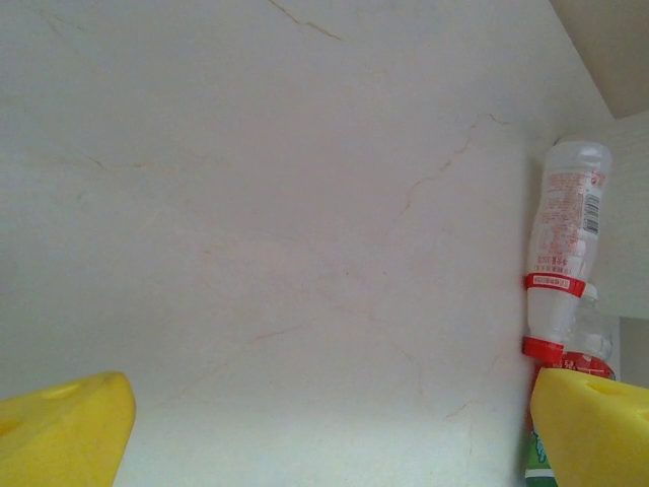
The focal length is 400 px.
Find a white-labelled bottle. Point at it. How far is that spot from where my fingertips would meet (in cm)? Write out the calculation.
Where the fingertips would meet: pixel (331, 391), depth ~ 9.4 cm
White-labelled bottle: pixel (578, 166), depth ~ 35.8 cm
Forward = object depth - fingertip depth = 35.8 - 9.4 = 26.4 cm
Right of the fingertips ~ 22.8 cm
Down from the fingertips ~ -10.4 cm
Straight-line distance = sqrt(forward**2 + right**2 + down**2) = sqrt(26.4**2 + 22.8**2 + (-10.4)**2) = 36.4 cm
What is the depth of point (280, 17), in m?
0.199
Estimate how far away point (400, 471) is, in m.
0.237
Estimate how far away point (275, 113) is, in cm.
19.3
